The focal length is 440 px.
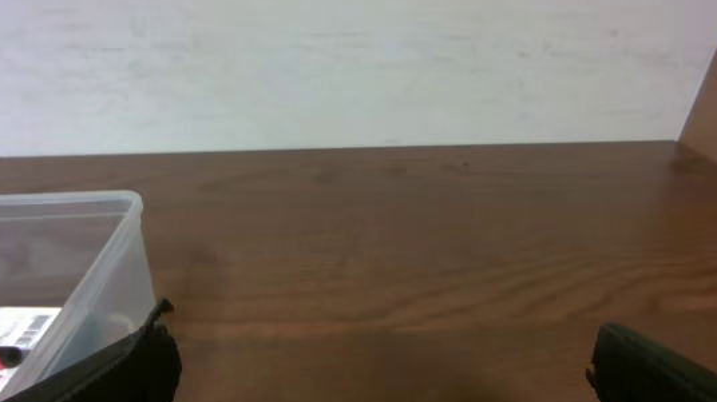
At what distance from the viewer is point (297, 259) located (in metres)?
0.40

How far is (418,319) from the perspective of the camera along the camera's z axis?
0.34 metres

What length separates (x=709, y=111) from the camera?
59.6 cm

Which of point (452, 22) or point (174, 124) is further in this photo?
point (174, 124)

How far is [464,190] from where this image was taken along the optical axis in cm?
51.5

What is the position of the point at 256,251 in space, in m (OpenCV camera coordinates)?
(-0.096, 0.048, 0.415)

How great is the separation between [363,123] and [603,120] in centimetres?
36.1

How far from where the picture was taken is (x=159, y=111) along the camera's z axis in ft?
1.92

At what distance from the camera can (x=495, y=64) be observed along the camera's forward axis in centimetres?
57.9

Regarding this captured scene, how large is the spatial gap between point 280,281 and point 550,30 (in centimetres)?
47.4

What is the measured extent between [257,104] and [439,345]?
41.0 centimetres

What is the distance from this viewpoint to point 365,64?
1.872ft

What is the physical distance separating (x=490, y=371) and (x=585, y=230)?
22.4 centimetres

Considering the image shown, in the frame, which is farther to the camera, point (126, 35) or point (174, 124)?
point (174, 124)

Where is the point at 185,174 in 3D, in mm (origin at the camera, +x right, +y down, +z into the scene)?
(-216, -34, 556)

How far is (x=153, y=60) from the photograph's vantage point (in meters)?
0.55

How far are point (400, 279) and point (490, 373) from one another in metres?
0.11

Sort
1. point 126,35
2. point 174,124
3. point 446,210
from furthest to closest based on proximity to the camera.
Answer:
point 174,124
point 126,35
point 446,210

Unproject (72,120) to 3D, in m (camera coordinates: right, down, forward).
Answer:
(-0.373, -0.105, 0.585)

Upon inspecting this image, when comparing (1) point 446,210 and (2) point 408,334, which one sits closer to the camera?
(2) point 408,334

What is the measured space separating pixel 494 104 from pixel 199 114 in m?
0.41

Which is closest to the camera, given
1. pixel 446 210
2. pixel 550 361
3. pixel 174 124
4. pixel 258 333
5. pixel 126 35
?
pixel 550 361

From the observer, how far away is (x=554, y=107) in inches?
24.15
